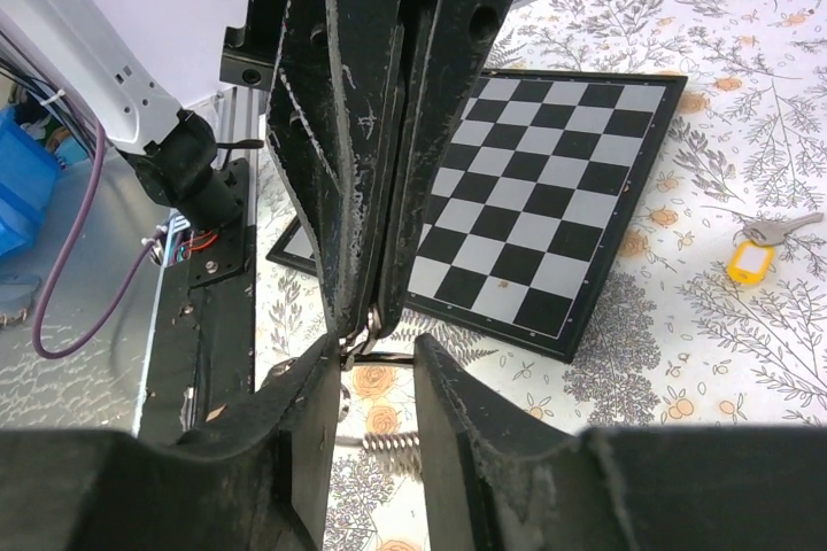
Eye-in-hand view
Question: Were the yellow tag @ <748, 266> moved across to the gripper's other side, would it appear right of the gripper in the image?
Answer: no

Question: If the right half of the photo were blacked out, could you still see the yellow tag @ <748, 266>?
Answer: no

Question: To set a cup down right next to the silver key @ <765, 232>, which side of the image should it go on, right or left?
Answer: right

